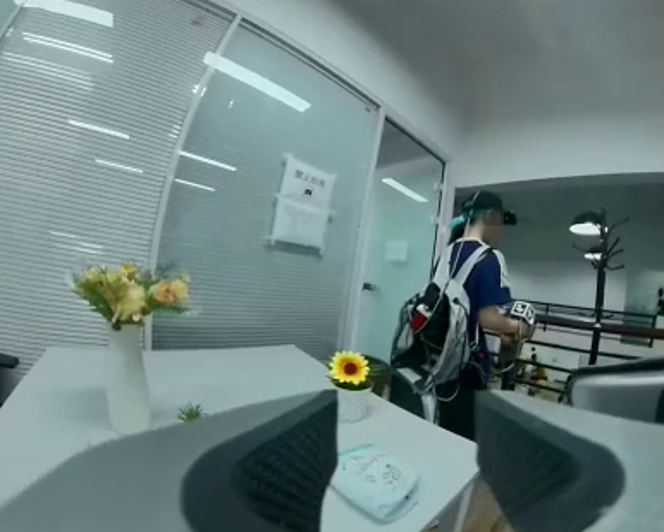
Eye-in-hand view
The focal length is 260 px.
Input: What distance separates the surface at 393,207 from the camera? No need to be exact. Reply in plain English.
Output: Looks like 2.6 m.
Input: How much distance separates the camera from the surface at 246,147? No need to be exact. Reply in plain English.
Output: Maybe 1.3 m.
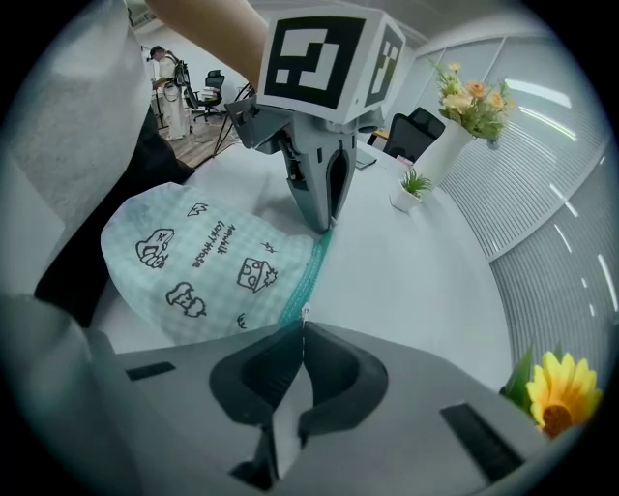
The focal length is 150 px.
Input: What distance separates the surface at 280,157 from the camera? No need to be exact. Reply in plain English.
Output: Looks like 0.3 m.
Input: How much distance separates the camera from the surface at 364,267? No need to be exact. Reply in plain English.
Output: Maybe 0.2 m.
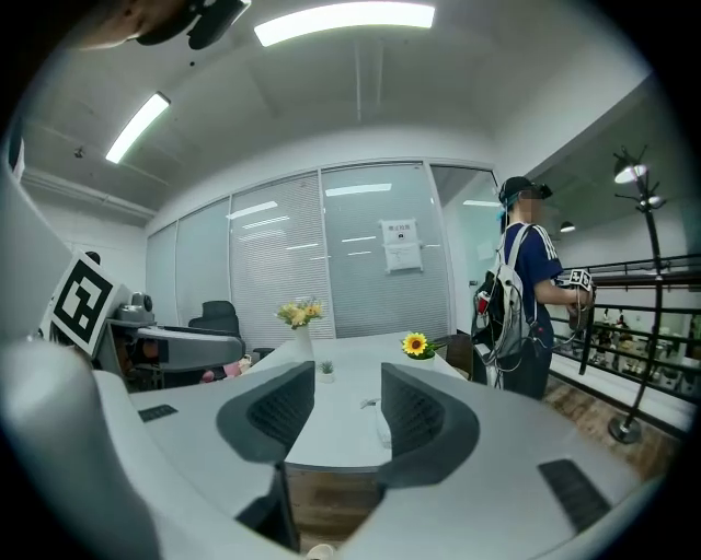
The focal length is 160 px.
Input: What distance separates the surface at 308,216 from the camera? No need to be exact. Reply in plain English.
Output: Looks like 1.5 m.
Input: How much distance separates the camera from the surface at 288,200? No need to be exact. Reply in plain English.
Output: Maybe 1.5 m.
